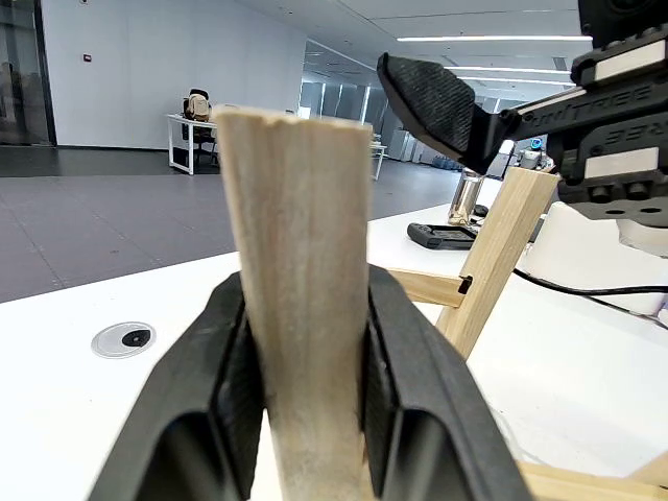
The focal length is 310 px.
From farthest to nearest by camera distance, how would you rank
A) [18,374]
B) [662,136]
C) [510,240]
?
1. [18,374]
2. [510,240]
3. [662,136]

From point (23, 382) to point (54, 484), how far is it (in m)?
0.115

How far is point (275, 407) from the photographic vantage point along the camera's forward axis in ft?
0.239

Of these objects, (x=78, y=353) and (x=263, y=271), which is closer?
(x=263, y=271)

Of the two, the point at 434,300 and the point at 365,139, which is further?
the point at 434,300

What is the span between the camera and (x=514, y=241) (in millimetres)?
193

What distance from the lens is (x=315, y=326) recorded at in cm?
6.2

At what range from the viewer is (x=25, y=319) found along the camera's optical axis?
340mm

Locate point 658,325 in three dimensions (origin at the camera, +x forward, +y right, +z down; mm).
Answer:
(596, 626, 122)

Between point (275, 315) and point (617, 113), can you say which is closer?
point (275, 315)

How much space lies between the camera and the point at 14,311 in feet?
1.144

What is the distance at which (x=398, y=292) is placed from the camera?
0.227 feet

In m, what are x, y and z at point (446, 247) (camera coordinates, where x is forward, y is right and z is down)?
(0.790, 0.294, -0.033)

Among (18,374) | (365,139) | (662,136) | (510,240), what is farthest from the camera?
(18,374)

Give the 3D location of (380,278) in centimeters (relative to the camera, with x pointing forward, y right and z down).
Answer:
(7.4, 1.2, 0.4)

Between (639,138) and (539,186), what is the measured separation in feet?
0.219

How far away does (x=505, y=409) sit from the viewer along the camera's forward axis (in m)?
0.333

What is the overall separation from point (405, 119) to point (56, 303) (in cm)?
44.2

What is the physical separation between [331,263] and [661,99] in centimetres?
13.6

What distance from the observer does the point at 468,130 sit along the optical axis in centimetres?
13.8

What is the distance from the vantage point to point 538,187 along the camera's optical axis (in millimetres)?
178

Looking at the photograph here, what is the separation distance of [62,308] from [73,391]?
145 millimetres

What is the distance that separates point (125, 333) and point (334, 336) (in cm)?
37.0
